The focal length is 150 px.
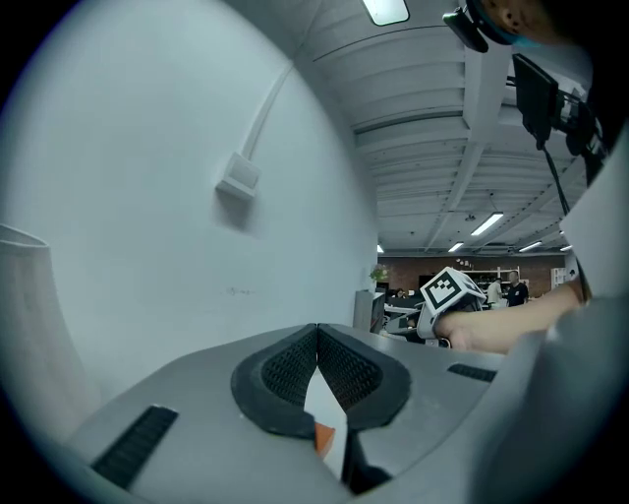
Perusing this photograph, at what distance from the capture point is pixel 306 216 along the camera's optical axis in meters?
0.581

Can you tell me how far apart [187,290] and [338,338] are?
0.309m

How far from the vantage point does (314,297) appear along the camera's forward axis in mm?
619

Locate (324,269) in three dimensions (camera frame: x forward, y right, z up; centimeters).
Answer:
(70.3, 3.5, -9.0)

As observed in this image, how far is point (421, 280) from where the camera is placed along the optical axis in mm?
4879

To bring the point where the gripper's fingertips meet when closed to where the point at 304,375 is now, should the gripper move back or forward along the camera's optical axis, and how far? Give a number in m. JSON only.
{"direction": "back", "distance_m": 0.025}

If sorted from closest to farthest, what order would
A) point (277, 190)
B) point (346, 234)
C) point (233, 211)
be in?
point (233, 211) → point (277, 190) → point (346, 234)

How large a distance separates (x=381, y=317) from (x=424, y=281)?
14.729 feet

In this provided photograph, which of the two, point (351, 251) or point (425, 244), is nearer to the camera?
point (351, 251)

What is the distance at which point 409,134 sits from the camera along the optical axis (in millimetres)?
1038

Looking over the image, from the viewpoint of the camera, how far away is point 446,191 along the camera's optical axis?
196.4 cm

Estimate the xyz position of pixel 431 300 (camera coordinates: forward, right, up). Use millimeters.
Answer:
(200, 187, -82)

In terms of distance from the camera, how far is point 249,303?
1.162 ft

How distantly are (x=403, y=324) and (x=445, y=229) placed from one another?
4.655 meters

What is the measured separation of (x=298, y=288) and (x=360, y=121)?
64.53 inches

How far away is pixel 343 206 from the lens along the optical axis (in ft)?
3.054

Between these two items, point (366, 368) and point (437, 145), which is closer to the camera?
point (366, 368)

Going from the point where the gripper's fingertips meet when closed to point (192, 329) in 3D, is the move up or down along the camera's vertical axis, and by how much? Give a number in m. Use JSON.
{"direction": "down", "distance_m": 0.109}

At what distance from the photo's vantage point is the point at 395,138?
1.110 meters

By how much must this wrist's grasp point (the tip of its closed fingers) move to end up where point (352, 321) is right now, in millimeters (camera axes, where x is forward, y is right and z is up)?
(958, 262, -497)

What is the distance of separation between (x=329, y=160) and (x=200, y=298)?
87.4cm

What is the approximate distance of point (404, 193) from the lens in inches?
91.62

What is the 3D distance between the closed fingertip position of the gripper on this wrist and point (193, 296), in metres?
0.294

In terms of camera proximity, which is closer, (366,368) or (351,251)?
(366,368)

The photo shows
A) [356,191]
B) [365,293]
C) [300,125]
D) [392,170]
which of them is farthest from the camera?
[392,170]

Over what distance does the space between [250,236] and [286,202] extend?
7.39 inches

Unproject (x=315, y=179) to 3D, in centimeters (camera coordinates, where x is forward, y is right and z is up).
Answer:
(65.0, -0.7, 33.0)
